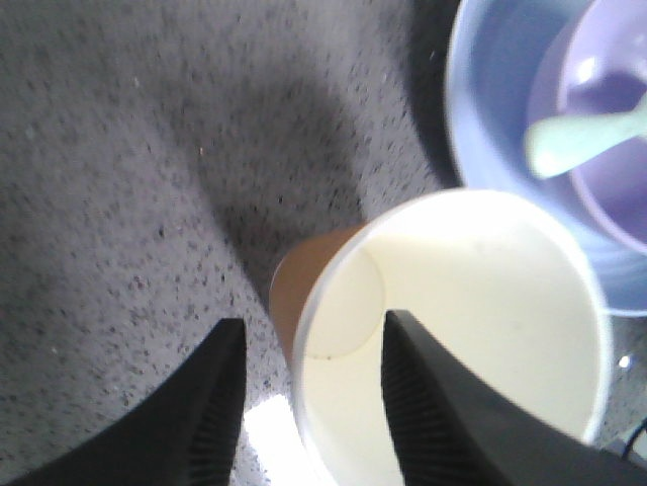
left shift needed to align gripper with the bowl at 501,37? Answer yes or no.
No
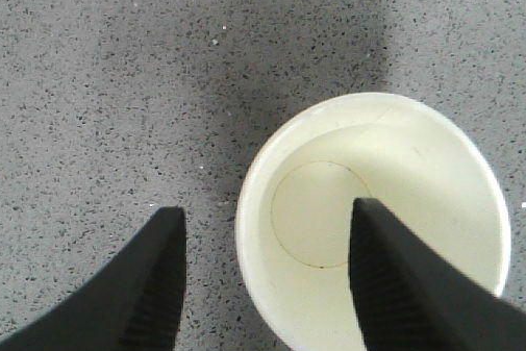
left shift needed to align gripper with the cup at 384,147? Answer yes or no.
No
